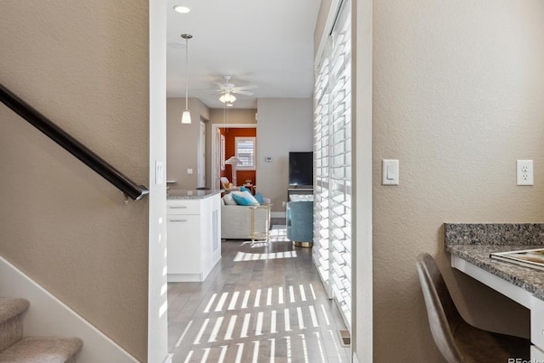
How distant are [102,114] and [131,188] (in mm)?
435

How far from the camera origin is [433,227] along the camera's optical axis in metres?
1.73

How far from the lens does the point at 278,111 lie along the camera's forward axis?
919 cm

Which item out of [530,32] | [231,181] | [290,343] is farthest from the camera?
[231,181]

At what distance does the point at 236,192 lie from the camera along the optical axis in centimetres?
656

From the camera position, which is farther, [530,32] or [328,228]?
[328,228]

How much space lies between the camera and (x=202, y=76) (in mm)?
7272

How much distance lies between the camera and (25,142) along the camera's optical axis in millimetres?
1886

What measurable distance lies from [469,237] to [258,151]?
7575mm

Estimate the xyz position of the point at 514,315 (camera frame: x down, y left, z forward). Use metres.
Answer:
(0.61, -1.10, 1.70)

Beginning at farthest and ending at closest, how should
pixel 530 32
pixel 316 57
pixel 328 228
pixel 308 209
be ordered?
1. pixel 308 209
2. pixel 316 57
3. pixel 328 228
4. pixel 530 32

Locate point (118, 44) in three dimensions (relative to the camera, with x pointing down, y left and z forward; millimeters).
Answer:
(-673, 754, 1868)

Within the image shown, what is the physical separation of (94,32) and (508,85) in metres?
1.98

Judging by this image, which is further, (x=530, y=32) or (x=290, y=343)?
(x=290, y=343)

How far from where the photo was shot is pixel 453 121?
1.72 metres

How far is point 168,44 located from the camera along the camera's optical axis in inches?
207

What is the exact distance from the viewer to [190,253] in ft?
13.1

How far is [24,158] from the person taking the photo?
1.89 metres

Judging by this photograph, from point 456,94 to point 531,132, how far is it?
380 millimetres

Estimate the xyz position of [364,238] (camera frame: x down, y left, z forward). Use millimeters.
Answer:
(282, -458, 1861)

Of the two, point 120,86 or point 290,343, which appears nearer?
point 120,86

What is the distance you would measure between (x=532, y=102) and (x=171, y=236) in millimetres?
3297

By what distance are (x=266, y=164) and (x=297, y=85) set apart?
220 cm
